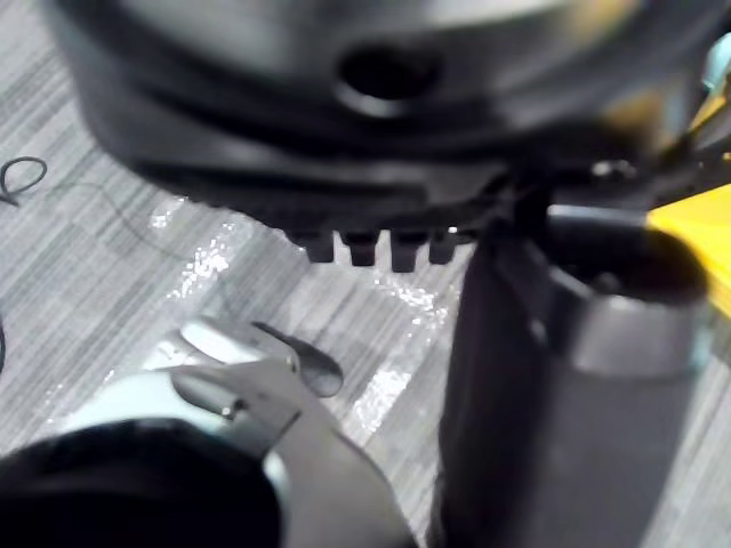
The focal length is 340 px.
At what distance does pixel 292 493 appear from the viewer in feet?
0.278

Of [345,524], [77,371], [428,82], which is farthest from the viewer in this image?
[77,371]

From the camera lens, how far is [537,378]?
4.6 centimetres

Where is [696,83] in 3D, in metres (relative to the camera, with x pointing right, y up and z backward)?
(0.041, 0.027, -0.044)

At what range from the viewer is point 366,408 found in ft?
1.939

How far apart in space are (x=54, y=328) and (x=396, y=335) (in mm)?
584

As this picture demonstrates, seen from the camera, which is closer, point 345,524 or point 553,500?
point 553,500

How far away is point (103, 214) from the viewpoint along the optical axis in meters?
0.602

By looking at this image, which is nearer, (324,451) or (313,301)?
(324,451)

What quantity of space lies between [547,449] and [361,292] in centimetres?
56.6

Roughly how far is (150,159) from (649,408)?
0.075 metres

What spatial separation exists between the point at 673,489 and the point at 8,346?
4.023 ft

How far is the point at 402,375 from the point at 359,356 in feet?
0.271

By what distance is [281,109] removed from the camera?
1.70 inches

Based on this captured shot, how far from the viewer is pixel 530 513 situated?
0.164ft

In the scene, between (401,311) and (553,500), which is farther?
(401,311)

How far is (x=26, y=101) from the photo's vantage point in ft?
2.020

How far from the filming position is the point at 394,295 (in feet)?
2.008

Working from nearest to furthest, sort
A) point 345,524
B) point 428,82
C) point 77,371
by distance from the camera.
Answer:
1. point 428,82
2. point 345,524
3. point 77,371

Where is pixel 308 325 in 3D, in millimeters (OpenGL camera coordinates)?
(-126, -60, -598)

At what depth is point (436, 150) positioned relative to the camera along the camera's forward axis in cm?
4.7

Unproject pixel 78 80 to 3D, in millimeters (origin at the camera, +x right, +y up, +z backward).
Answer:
(-41, 29, -45)

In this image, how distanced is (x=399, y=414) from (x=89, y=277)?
23.03 inches
